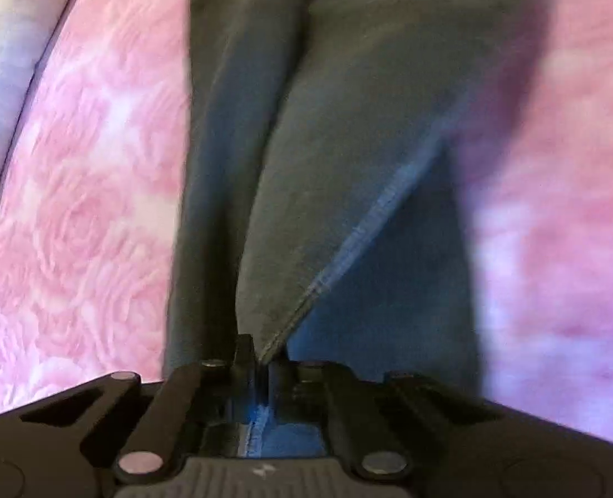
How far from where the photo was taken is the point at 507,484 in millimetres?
55

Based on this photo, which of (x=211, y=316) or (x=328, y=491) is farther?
(x=211, y=316)

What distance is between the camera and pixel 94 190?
0.327 meters

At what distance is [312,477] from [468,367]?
0.139 m

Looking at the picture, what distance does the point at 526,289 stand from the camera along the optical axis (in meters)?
0.177

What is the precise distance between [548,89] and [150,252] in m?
0.271

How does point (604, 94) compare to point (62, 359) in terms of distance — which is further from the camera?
point (62, 359)

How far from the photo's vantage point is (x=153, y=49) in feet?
1.083

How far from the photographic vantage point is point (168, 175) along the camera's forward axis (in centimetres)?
28.5

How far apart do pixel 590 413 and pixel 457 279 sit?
0.095 m

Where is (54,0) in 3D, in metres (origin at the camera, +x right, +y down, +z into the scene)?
(-0.350, -0.361, 0.436)

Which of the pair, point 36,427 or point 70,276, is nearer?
point 36,427

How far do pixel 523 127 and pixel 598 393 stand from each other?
0.134m

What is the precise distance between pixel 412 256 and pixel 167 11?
327 millimetres

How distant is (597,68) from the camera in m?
0.166

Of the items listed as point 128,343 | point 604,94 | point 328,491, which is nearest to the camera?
point 328,491

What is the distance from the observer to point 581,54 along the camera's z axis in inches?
6.73

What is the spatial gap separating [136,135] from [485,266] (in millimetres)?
277

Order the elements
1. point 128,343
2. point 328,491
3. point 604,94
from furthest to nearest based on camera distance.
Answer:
point 128,343, point 604,94, point 328,491

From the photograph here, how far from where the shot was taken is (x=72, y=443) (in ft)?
0.198

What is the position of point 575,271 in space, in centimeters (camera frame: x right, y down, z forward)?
(12.7, 1.0, 16.7)

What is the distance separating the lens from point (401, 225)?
0.192 metres

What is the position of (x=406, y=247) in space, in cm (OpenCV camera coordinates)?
(4.7, -0.1, 19.1)
